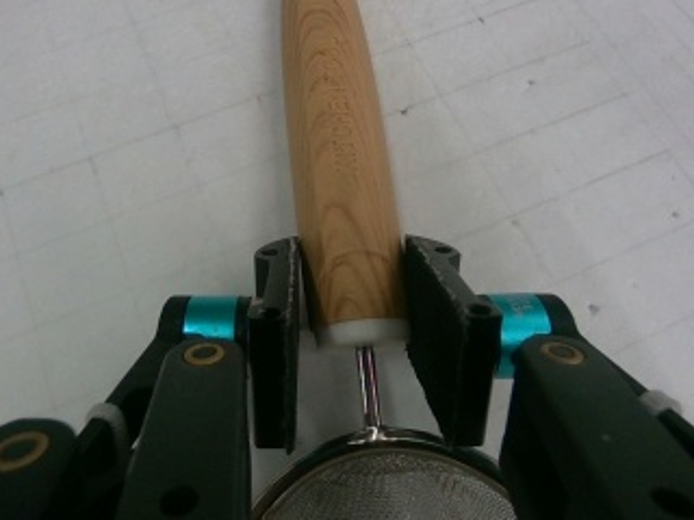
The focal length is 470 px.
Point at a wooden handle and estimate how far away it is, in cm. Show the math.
Location: (339, 163)
Edges: (293, 176), (387, 164)
Span in the image = √((387 − 293)² + (176 − 164)²) = 95 px
True span ≈ 2.1 cm
Distance from the camera = focal length × true span ÷ span in the image = 470 × 2.1 ÷ 95 = 10.4 cm
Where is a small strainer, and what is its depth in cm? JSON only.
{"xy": [382, 473], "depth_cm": 8.5}
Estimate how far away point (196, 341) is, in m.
0.067
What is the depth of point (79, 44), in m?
0.138
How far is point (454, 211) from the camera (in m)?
0.121
